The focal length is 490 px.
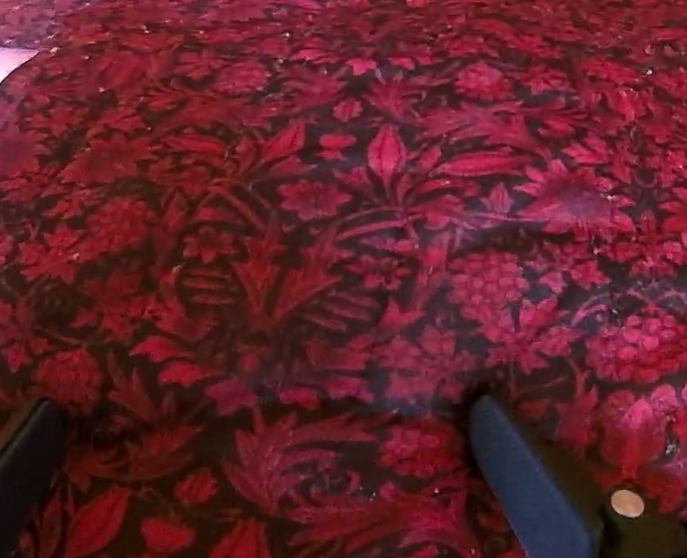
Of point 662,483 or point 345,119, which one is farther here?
point 345,119

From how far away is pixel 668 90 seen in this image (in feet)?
0.499

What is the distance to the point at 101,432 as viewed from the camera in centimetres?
9.5

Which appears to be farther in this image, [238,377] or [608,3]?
[608,3]

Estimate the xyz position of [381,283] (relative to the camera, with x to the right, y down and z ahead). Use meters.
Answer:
(0.009, 0.001, 0.115)

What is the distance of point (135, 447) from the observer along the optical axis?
9.4 cm

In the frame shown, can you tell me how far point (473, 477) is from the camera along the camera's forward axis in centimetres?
9.6

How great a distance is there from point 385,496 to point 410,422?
0.017 metres

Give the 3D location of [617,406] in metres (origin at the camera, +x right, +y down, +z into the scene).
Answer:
(0.063, 0.028, 0.097)

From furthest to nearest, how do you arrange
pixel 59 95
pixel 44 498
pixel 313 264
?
pixel 59 95 > pixel 313 264 > pixel 44 498

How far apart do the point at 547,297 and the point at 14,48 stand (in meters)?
0.274

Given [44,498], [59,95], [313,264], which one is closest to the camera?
[44,498]

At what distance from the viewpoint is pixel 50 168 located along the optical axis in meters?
0.135

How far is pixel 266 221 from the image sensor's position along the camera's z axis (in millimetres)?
124

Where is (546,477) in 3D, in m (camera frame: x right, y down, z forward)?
(0.037, 0.035, 0.078)

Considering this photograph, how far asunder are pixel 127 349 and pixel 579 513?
0.098 meters

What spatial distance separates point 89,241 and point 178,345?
40mm

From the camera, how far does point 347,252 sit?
11.9 centimetres

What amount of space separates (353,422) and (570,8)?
21.2 centimetres

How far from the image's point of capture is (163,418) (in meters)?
0.097

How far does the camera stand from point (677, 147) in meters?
0.135

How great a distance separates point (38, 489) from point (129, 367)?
0.035m

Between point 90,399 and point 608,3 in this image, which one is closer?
point 90,399
